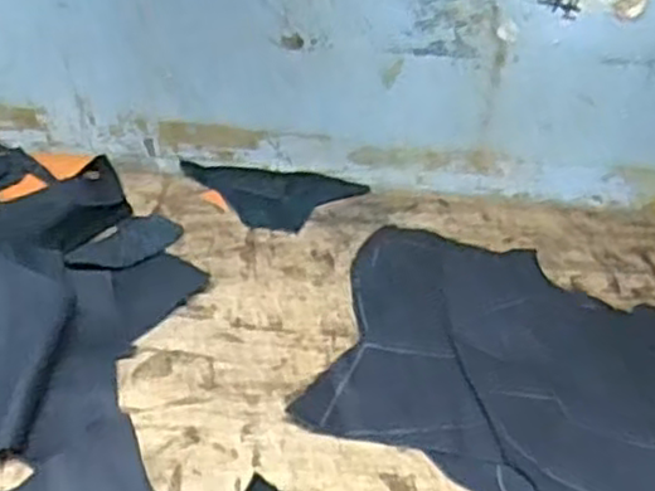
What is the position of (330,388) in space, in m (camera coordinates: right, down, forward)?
(0.002, 0.085, 0.517)

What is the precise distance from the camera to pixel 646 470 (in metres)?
0.489

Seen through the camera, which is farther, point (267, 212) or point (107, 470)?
point (267, 212)

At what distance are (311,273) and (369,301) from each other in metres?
0.046

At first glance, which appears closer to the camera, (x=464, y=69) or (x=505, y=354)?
(x=505, y=354)

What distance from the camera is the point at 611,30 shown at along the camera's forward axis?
0.629m

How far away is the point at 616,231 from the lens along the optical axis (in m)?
0.687

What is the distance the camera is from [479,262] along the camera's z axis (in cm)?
62.1

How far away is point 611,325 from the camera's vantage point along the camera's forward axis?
595mm

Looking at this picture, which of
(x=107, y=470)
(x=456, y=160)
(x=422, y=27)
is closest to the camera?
(x=107, y=470)

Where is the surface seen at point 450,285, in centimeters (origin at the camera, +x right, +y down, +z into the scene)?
(8.2, 2.7, 59.5)

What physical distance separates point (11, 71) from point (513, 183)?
0.396m

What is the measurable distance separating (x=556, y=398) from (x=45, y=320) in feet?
0.999

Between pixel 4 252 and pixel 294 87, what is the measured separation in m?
0.255

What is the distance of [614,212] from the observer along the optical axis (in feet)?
2.349

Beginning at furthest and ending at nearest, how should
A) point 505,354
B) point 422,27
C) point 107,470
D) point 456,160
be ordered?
1. point 456,160
2. point 422,27
3. point 505,354
4. point 107,470

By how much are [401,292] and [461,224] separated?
107 millimetres

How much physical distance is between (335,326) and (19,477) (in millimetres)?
216

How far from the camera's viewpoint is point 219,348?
53.2 centimetres

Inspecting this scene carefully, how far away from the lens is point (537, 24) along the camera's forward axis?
624 mm

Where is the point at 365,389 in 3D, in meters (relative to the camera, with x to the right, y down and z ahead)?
(0.023, 0.086, 0.520)

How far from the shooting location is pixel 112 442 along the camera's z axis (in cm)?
42.6

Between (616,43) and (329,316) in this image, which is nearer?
(329,316)
